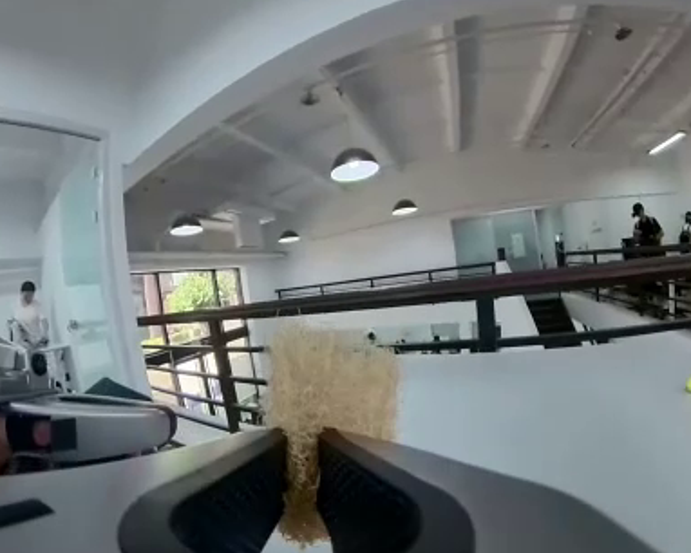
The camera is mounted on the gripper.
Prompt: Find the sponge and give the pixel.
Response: column 321, row 389

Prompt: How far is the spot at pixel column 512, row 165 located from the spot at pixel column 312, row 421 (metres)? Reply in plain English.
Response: Going straight from the spot at pixel column 512, row 165 to the spot at pixel column 312, row 421 covers 7.06m.

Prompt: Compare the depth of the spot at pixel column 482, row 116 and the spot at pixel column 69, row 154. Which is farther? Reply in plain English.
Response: Given the spot at pixel column 482, row 116 and the spot at pixel column 69, row 154, the farther one from the lens is the spot at pixel column 482, row 116.

